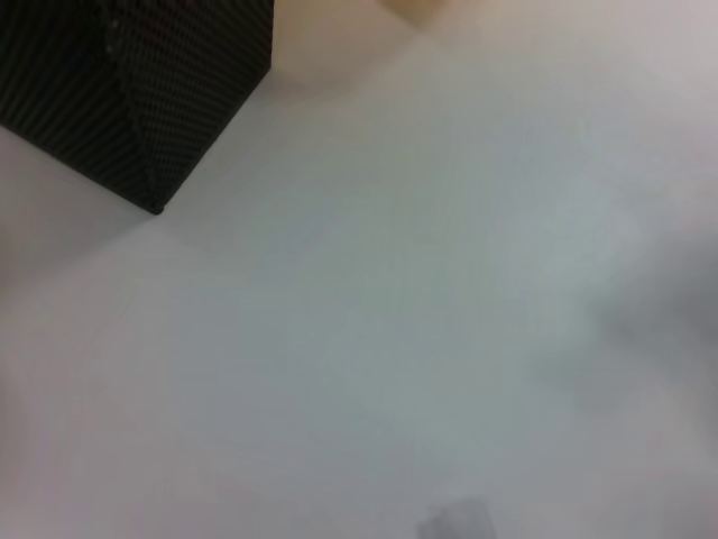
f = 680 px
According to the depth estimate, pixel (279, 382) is 0.21 m from the camera.
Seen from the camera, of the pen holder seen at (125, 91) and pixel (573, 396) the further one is pixel (573, 396).
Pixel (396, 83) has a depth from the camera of 0.26 m.
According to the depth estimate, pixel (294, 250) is 0.23 m from the camera.
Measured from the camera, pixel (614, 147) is 0.26 m away.
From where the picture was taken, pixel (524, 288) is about 0.23 m away.
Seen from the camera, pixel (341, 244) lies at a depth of 0.23 m.
